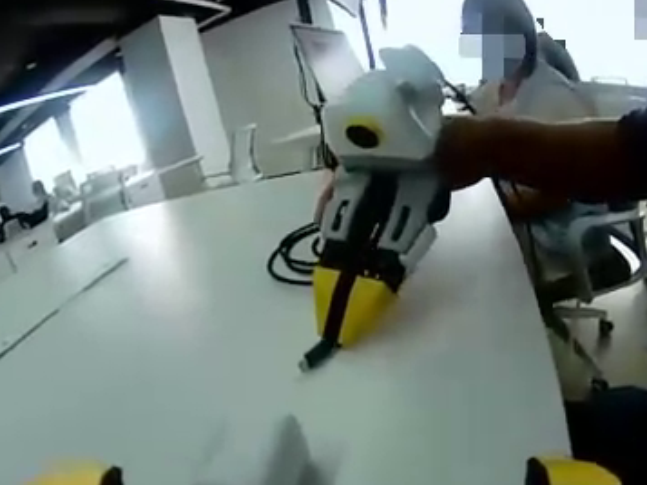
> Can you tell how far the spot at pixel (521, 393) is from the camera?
0.17 m
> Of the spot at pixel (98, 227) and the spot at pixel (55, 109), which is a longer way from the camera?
the spot at pixel (55, 109)
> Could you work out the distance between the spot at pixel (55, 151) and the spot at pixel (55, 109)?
0.79 m
